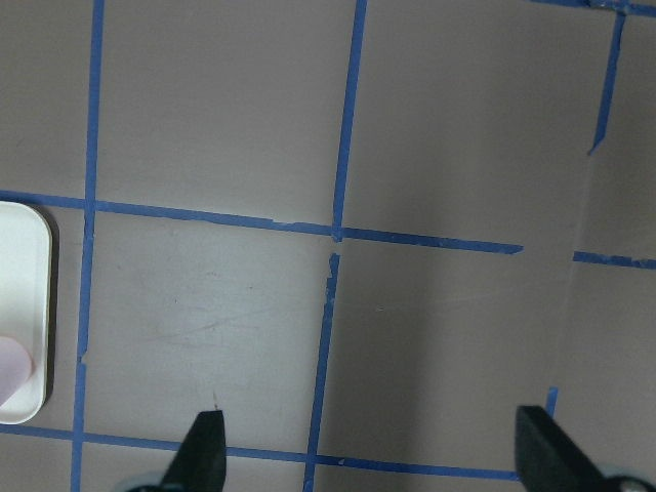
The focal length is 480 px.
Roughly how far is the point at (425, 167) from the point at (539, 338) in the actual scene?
210 millimeters
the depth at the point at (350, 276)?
474 millimeters
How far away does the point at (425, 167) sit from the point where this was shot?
462 millimeters
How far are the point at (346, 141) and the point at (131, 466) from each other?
400 millimeters
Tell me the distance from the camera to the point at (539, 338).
484 millimeters
